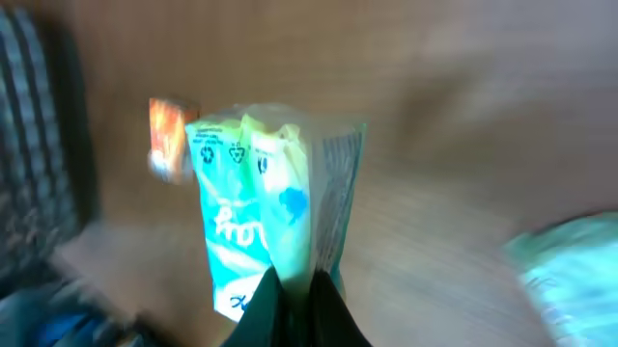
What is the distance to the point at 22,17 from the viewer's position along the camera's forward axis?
1.267 feet

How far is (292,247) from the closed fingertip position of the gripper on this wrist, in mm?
25

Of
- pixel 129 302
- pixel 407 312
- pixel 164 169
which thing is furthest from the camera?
pixel 129 302

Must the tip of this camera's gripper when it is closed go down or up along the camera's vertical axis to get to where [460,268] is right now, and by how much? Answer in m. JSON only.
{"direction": "down", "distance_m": 0.034}

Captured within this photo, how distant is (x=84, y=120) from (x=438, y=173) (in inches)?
20.18

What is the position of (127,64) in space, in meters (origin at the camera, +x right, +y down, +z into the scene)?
(-0.223, -0.135, 0.388)

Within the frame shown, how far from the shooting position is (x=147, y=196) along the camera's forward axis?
0.445 meters

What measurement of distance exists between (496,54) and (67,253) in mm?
900

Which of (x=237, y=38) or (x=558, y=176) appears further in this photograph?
(x=237, y=38)

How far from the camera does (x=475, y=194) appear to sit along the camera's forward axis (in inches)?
8.04

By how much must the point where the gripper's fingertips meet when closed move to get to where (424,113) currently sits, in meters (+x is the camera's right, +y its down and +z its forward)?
(0.079, -0.074, 0.114)

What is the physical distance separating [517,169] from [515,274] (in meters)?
0.071

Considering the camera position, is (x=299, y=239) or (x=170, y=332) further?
(x=170, y=332)

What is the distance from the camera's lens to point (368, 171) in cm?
24.3

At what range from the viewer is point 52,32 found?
16.39 inches

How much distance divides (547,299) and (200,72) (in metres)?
0.332

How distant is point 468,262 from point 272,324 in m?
0.198

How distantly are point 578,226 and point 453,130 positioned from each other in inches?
3.38

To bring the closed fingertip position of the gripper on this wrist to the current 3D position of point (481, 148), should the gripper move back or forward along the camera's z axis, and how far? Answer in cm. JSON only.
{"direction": "forward", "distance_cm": 10.1}

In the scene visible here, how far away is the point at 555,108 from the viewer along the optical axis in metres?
0.171

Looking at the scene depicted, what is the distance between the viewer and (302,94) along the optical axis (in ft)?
0.848

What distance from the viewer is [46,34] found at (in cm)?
40.9

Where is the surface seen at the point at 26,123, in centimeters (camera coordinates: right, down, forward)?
(-36.7, -6.3, 40.7)

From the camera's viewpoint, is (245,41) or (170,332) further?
(170,332)

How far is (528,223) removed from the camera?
191 millimetres

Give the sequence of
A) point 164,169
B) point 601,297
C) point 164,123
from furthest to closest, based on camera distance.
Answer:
point 164,169 → point 164,123 → point 601,297

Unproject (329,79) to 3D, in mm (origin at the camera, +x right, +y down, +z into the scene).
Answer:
(18, -72, 241)
